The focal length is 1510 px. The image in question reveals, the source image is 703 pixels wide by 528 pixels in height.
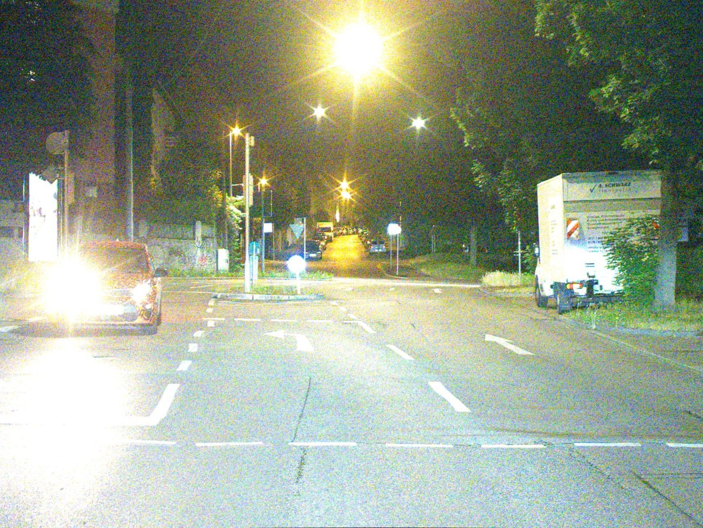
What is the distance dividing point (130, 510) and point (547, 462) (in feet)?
11.1

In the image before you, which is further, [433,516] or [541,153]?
[541,153]

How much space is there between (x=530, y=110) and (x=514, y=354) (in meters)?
21.9

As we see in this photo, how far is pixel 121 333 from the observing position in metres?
24.4

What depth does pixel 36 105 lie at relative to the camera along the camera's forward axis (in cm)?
4881

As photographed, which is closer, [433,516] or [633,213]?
[433,516]

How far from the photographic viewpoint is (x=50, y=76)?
50.4m

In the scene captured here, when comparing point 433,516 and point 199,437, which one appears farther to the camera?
point 199,437

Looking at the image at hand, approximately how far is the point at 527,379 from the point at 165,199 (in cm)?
5530

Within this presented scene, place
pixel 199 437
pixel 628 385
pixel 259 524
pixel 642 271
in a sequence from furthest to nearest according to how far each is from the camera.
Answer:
1. pixel 642 271
2. pixel 628 385
3. pixel 199 437
4. pixel 259 524

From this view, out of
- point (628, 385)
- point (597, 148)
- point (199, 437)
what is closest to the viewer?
point (199, 437)

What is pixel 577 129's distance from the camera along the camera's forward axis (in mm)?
42323

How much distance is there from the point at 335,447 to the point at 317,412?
239 centimetres

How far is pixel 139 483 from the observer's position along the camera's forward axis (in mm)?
9649

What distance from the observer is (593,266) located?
31.5 metres

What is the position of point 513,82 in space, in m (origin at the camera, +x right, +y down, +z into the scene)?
(5.00, -5.55, 46.29)

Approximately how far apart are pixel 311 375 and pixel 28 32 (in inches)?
1392

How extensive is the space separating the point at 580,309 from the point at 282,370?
16287mm

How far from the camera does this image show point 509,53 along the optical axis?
43490mm

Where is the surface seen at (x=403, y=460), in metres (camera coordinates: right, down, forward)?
(0.37, 1.40, 10.85)

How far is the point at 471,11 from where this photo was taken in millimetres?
44685

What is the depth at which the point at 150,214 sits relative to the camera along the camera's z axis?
70.6m

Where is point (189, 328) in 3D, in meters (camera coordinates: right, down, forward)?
(-2.79, 1.10, 25.98)
